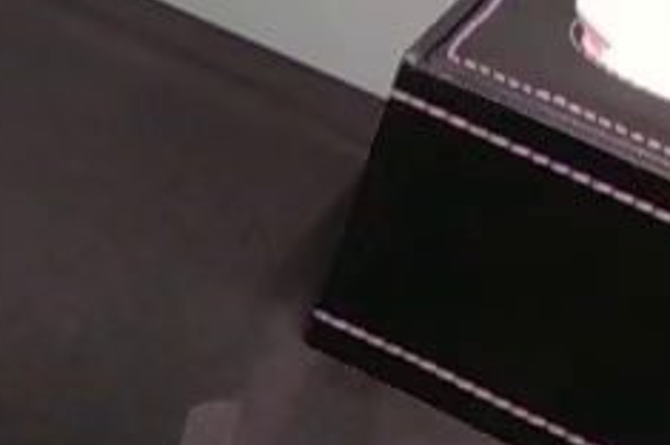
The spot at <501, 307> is 4cm above the table.
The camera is 21cm above the table.
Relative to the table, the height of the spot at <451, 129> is 8cm.
